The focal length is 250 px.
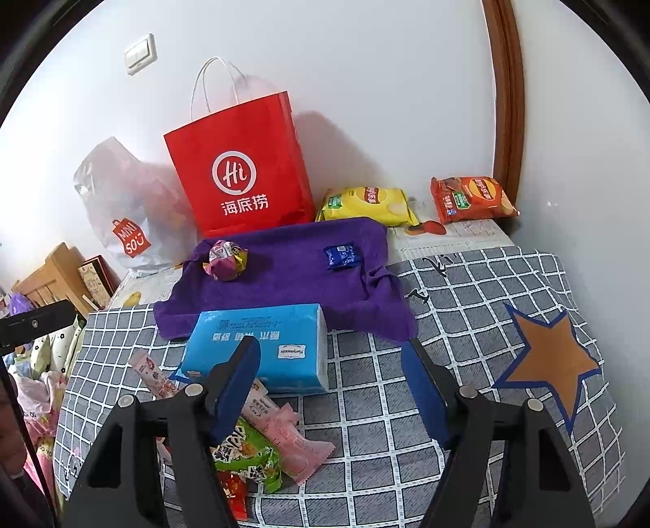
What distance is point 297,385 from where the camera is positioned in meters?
0.224

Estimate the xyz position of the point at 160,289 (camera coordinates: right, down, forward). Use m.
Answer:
(-0.344, 0.027, 0.423)

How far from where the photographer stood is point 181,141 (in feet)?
1.086

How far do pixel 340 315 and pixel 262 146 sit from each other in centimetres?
28.7

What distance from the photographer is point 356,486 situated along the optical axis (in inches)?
6.35

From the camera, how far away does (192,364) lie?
225mm

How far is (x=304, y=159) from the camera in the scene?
48.6 cm

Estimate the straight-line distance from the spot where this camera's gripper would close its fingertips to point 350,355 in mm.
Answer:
156

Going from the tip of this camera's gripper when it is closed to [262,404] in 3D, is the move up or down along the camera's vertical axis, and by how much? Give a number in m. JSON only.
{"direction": "down", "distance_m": 0.085}

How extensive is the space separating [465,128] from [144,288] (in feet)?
2.615

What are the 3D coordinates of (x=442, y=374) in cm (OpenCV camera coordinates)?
(3.8, 3.4, 7.5)

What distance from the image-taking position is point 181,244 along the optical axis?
0.456 meters

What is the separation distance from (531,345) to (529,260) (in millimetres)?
182

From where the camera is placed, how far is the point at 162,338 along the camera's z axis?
0.324m

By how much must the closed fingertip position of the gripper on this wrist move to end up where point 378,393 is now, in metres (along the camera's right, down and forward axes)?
(0.048, 0.083, 0.103)

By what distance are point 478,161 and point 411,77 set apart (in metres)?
0.253

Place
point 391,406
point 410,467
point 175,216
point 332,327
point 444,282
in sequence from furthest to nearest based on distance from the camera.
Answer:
1. point 175,216
2. point 444,282
3. point 332,327
4. point 391,406
5. point 410,467

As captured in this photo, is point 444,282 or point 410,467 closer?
point 410,467

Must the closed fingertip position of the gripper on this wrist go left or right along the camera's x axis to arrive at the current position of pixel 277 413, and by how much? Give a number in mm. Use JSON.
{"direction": "left", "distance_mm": 51}

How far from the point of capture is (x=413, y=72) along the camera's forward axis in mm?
358

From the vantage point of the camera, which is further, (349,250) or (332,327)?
(349,250)

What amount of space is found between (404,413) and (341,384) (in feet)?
0.243

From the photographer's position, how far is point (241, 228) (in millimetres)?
455

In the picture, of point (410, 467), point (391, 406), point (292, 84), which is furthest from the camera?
point (292, 84)

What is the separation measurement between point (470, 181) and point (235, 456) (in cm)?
60.0

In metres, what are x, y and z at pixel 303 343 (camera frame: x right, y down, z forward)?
(-0.025, 0.063, 0.229)

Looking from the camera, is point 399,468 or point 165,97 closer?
point 399,468
